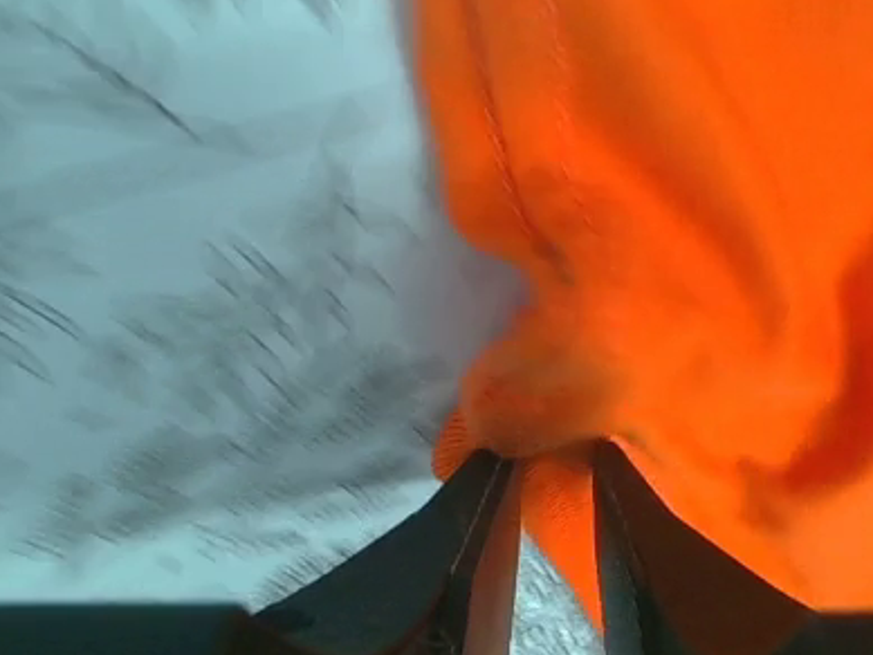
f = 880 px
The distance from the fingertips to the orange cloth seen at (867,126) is 7.2 centimetres.
